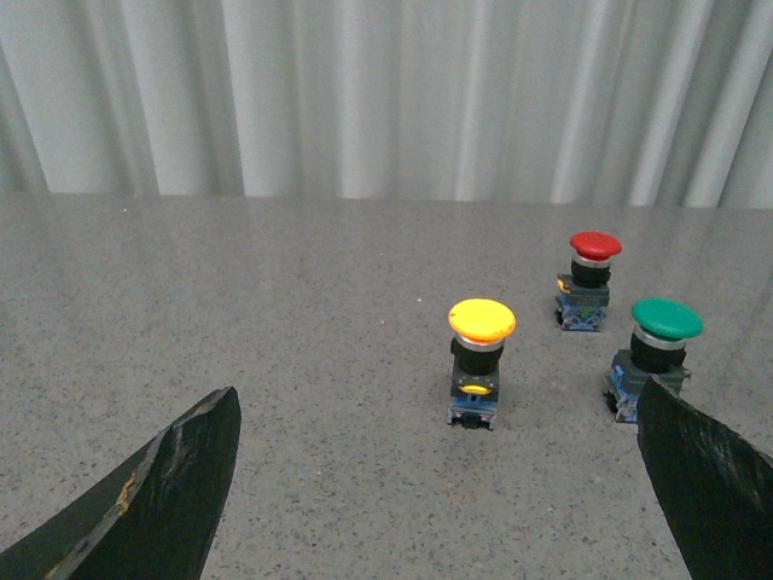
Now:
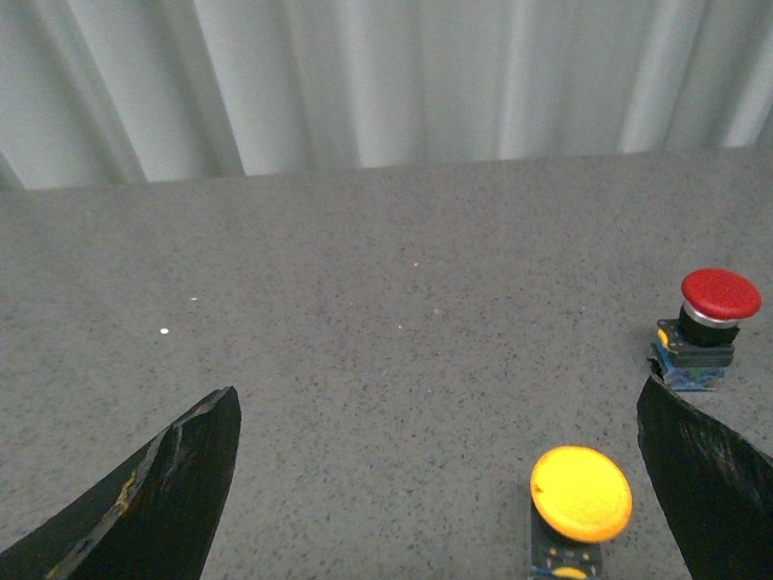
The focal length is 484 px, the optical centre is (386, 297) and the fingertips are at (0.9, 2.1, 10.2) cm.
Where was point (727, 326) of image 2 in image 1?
[602, 267]
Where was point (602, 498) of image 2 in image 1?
[495, 319]
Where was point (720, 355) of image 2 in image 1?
[600, 295]
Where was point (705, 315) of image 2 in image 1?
[587, 259]
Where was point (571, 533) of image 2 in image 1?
[474, 340]
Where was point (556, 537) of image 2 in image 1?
[467, 366]
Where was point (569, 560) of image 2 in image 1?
[475, 380]
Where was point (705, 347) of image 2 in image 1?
[589, 288]
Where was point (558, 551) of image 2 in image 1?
[468, 377]
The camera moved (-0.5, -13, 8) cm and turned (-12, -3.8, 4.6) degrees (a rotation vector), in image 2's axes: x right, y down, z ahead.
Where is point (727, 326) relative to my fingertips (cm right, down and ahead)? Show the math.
Match in image 1: (602, 267)
Lens distortion: small
Without the rotation = (602, 267) rotated by (12, 3.8, -4.6) degrees = (644, 139)
Shift in y = 139 − 326 = -187 px
Pixels from centre = 139 − 297 = -158 px
Depth = (focal length × move down − pixels from centre × move ahead) ÷ shift = (484 × (-13) − (-158) × 8) ÷ (-187) = (-6292 − (-1264)) ÷ (-187) = -5028 ÷ (-187) = 26.9 cm
Right of the camera ≈ 19.2 cm
Down from the camera ≈ 1.7 cm
Offset = (right, down, depth) − fingertips = (19.2, 1.7, 26.9) − (0.9, 2.1, 10.2) = (18.3, -0.4, 16.7) cm
Would the fingertips close on that exact spot? no
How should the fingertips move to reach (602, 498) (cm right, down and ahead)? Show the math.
Match in image 1: (495, 319)
Lens distortion: small
Without the rotation = (495, 319) rotated by (12, 3.8, -4.6) degrees = (529, 206)
Shift in y = 206 − 498 = -292 px
Pixels from centre = 206 − 297 = -91 px
Depth = (focal length × move down − pixels from centre × move ahead) ÷ shift = (484 × (-13) − (-91) × 8) ÷ (-292) = (-6292 − (-728)) ÷ (-292) = -5564 ÷ (-292) = 19.1 cm
Right of the camera ≈ 8.6 cm
Down from the camera ≈ 8.0 cm
Offset = (right, down, depth) − fingertips = (8.6, 8.0, 19.1) − (0.9, 2.1, 10.2) = (7.7, 5.9, 8.9) cm
Would the fingertips close on that exact spot? no
